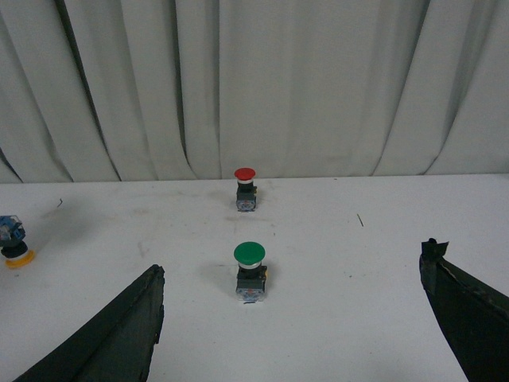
how far ahead of the gripper tips is the green button along its axis
In m, please. 0.225
To center the gripper on the green button, go left or right? left
